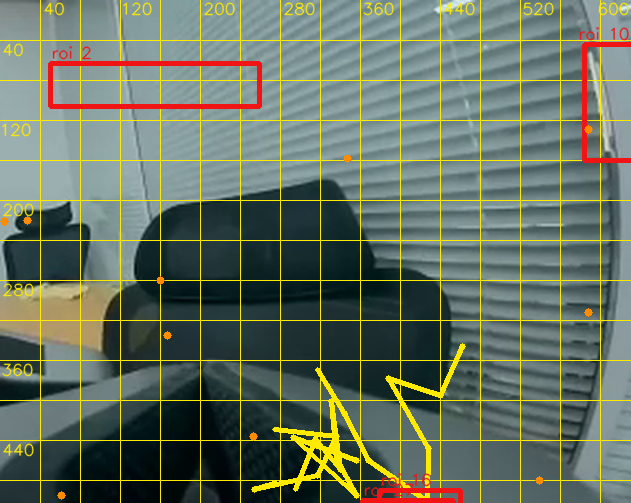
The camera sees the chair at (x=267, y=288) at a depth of 48.0 cm.
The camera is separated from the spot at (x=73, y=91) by 126.2 cm.
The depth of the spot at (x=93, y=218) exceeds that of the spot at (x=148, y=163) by 47.6 cm.
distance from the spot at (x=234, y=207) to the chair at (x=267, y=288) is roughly 14.4 cm
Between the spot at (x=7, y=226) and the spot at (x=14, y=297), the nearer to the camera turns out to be the spot at (x=14, y=297).
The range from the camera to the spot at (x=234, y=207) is 52.0 cm.
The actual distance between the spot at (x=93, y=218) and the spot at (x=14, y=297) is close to 62.0 cm.
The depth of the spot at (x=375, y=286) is 47.3 cm.
